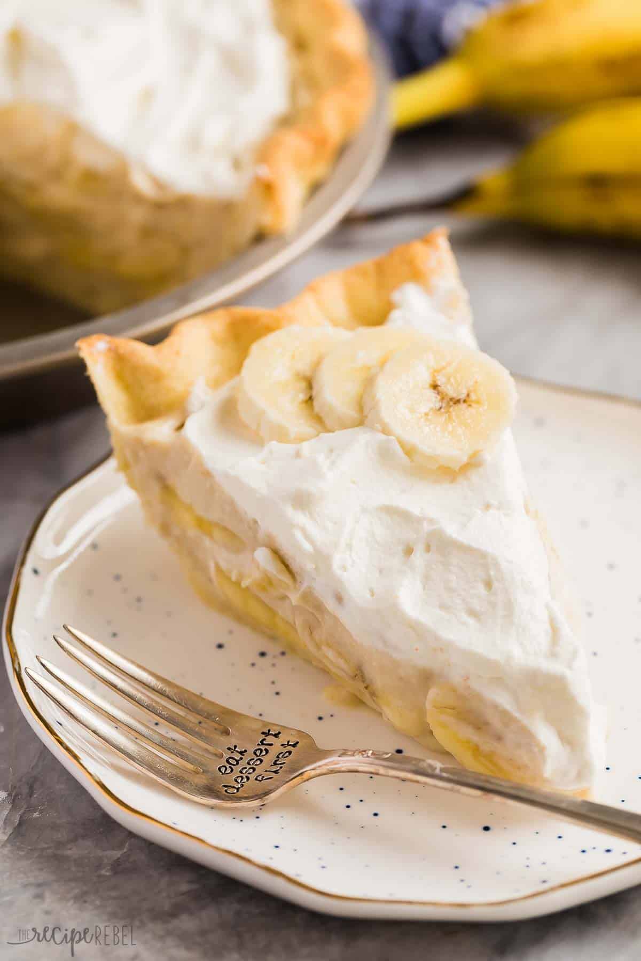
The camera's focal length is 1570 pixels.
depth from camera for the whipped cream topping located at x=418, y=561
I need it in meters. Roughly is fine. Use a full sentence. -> The whipped cream topping located at x=418, y=561 has a depth from the camera of 0.30 m.
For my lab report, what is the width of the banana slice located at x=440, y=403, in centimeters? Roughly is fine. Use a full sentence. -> In reality, the banana slice located at x=440, y=403 is 3 cm wide.
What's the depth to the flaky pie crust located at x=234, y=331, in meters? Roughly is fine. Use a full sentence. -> The distance between the lens and the flaky pie crust located at x=234, y=331 is 0.35 m.
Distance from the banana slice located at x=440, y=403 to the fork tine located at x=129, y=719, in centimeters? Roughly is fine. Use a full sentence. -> From the fork tine located at x=129, y=719 to the banana slice located at x=440, y=403 it is 9 cm.
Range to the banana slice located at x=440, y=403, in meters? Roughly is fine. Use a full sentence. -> From the viewpoint of this photo, the banana slice located at x=440, y=403 is 0.31 m away.
